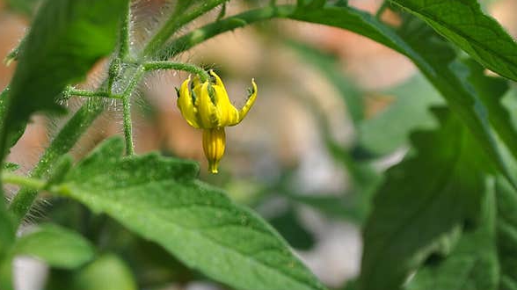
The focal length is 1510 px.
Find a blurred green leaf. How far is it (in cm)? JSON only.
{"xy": [187, 220], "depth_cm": 21.6}
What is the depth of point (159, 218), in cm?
21.5
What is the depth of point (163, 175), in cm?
21.8
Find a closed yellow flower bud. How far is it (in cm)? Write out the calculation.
Position in the image: (211, 112)
Endpoints: (209, 72), (216, 172)
Apparent size = sqrt((216 - 209)**2 + (172 - 72)**2) = 100 px
Actual size ~ 1.6 cm
Distance = focal length * actual size / apparent size = 1510 * 1.6 / 100 = 24.2 cm
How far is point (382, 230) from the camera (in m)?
0.316
